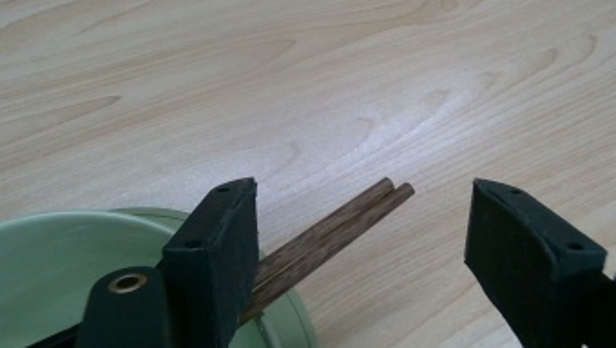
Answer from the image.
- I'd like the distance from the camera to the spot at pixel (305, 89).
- Its depth is about 8.5 inches.
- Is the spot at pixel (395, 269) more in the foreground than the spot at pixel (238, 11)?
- Yes.
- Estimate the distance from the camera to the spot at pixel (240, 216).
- Looks like 3.5 inches.
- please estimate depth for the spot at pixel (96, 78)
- Looks like 8.2 inches.
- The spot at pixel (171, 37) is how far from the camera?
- Approximately 8.7 inches.
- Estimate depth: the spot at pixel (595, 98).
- Around 9.0 inches.
